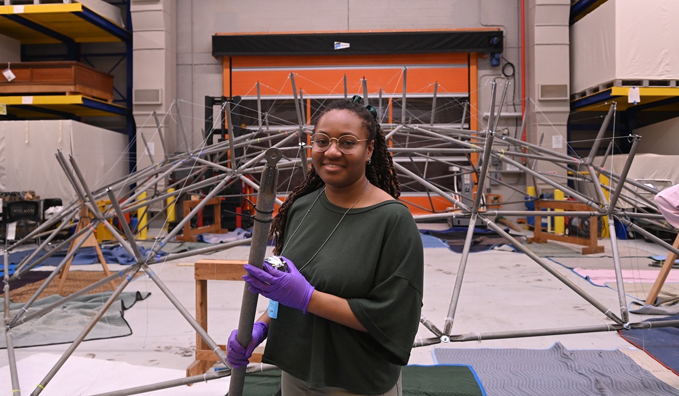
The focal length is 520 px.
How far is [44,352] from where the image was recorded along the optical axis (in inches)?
160

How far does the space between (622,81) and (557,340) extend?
6967 mm

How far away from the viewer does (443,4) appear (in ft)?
39.7

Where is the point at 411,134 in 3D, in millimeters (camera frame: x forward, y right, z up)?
(6527, 912, 805)

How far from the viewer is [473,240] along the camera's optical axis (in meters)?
9.09

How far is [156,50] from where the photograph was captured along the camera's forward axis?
11.6 m

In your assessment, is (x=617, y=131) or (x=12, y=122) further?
(x=617, y=131)

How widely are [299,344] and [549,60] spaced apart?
441 inches

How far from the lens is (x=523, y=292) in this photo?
5664mm

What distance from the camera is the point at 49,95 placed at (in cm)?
1109

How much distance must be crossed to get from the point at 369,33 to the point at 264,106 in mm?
2935

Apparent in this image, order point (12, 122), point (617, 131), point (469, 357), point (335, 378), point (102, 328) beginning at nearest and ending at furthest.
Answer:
point (335, 378), point (469, 357), point (102, 328), point (12, 122), point (617, 131)

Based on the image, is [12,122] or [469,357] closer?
[469,357]

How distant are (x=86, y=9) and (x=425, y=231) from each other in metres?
8.34

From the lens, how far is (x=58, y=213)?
18.8ft

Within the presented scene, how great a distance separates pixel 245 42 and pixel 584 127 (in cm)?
798

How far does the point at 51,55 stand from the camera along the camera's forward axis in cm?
1261

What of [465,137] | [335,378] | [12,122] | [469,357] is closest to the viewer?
[335,378]

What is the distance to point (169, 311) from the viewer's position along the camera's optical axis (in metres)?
5.11

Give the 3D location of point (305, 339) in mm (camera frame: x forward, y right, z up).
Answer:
(1510, -100, -413)

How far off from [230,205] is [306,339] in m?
9.96

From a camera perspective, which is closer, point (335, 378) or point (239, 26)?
point (335, 378)

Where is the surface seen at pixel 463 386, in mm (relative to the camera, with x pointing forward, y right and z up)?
(3238, 775, -1184)
